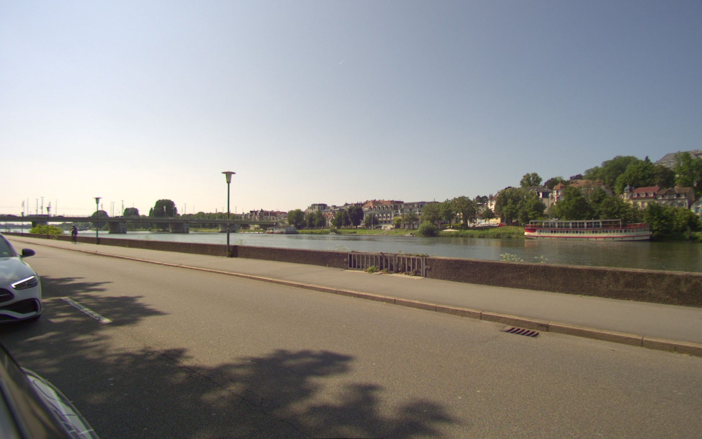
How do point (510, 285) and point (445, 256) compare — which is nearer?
point (510, 285)

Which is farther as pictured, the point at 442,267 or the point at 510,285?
the point at 442,267

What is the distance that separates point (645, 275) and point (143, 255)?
21196mm

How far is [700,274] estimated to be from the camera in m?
6.61

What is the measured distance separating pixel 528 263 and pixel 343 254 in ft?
19.2

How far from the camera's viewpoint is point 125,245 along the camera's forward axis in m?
27.0

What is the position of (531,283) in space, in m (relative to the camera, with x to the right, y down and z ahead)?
(4.33, 1.48, 8.48)

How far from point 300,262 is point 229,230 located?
517cm

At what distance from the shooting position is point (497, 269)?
9.00m

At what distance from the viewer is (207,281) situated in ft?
34.2

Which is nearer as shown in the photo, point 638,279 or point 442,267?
point 638,279

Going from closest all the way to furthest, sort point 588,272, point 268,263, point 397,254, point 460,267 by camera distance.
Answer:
point 588,272, point 460,267, point 397,254, point 268,263

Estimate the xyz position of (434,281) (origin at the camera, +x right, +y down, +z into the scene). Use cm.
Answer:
(242, 166, 988)

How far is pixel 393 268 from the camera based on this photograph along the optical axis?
11.4 m

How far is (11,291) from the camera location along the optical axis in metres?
5.40

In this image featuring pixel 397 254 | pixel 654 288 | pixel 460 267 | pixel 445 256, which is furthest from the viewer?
pixel 397 254

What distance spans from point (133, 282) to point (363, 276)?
250 inches

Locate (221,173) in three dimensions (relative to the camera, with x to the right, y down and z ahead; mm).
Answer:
(-5911, -2061, 17399)

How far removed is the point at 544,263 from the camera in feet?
27.7

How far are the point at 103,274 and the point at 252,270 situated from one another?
476cm

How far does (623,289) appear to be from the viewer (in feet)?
24.1

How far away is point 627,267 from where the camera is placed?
7449mm

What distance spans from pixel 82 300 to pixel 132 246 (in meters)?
20.7
